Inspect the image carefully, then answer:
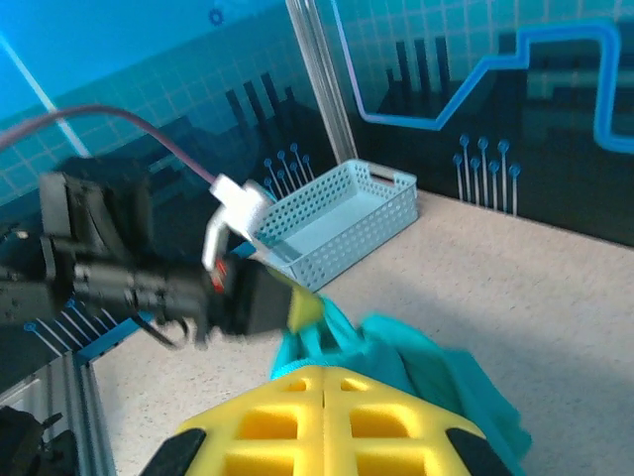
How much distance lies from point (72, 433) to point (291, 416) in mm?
663

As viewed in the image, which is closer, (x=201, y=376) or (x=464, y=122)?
(x=201, y=376)

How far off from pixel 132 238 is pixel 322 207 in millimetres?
586

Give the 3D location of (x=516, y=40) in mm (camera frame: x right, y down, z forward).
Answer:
(262, -267, 507)

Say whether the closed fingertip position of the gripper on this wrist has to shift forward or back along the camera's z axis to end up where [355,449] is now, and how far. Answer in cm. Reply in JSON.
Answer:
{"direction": "back", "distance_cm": 3.4}

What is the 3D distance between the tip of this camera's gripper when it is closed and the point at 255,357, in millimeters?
524

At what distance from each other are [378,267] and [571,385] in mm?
323

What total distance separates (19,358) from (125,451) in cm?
35.0

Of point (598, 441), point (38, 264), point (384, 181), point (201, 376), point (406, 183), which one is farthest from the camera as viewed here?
point (384, 181)

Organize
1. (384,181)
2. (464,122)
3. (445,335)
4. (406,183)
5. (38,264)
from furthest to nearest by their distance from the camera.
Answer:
(384,181)
(406,183)
(464,122)
(445,335)
(38,264)

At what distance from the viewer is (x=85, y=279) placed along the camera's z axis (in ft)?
0.986

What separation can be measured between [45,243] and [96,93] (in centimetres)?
48.4

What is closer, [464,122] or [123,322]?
[464,122]

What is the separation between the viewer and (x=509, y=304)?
0.518 meters

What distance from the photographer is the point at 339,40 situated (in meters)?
0.780

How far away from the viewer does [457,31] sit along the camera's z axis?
22.36 inches

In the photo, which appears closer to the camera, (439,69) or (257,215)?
(257,215)

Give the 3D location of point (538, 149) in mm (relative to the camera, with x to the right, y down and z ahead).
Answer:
(323, -136, 564)

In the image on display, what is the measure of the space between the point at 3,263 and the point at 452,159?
66.3cm

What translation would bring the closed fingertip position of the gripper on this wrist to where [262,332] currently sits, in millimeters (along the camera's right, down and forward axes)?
(-47, 39, 221)

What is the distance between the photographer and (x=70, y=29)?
606mm

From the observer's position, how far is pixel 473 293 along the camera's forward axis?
555 millimetres

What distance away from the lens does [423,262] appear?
25.15 inches

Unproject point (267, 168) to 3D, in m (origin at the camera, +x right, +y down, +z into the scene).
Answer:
(-0.113, -0.166, 0.872)

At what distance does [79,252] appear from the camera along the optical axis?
291mm

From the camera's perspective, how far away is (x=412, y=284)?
0.607 metres

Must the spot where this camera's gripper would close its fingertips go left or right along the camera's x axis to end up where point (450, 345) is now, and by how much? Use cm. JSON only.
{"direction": "right", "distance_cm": 16.8}
